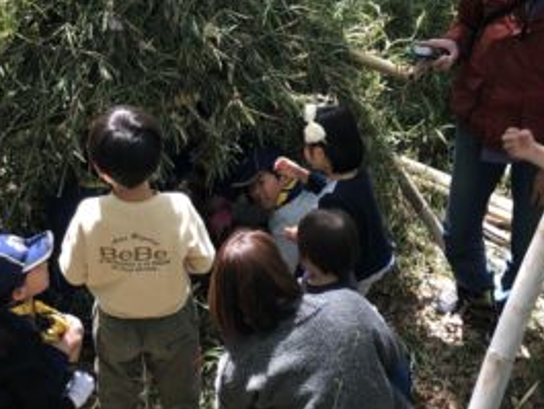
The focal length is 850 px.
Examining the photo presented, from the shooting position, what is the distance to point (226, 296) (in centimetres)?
293

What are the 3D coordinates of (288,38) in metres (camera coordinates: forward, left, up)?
(4.07, -0.08, 0.80)

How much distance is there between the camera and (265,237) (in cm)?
292

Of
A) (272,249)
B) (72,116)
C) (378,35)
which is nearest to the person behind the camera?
(272,249)

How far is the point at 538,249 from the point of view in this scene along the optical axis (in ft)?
7.31

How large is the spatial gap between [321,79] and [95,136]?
1.69 metres

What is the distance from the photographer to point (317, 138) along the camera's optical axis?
3485mm

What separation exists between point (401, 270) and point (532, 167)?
1000mm

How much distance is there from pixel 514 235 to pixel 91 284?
1.99m

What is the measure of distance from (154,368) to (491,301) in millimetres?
1795

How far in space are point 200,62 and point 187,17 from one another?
0.21 m

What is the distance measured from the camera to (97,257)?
292 cm

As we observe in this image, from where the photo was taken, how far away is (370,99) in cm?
447

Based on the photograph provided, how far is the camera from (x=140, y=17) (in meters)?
3.73

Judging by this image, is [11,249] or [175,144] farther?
[175,144]

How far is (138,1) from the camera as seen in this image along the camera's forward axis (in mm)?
3708

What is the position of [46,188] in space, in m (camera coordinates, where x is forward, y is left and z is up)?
(3.70, 1.00, 0.07)

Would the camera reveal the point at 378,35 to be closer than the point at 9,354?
No

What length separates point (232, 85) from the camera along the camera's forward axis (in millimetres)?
3826

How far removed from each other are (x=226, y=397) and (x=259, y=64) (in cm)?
158

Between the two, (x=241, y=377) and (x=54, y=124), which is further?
(x=54, y=124)

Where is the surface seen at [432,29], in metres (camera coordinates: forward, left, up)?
(6.17, -1.16, 1.27)

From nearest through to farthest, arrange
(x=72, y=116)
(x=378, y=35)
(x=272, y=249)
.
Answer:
(x=272, y=249) → (x=72, y=116) → (x=378, y=35)
